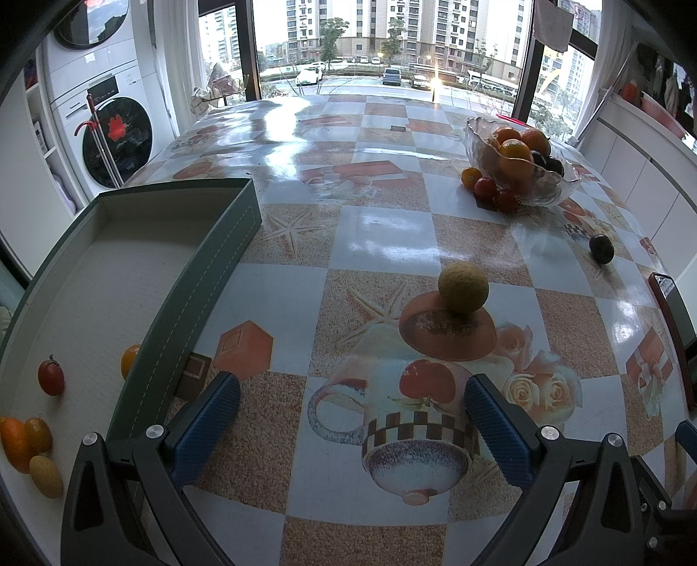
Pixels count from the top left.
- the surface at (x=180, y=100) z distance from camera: 103.9 cm
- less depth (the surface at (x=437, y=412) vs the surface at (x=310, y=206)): The surface at (x=437, y=412)
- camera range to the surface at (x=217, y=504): 7.9 cm
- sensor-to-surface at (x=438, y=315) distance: 13.6 cm
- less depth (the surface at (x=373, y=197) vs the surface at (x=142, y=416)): The surface at (x=142, y=416)
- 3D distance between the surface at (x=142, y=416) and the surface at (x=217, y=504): 5.0 cm
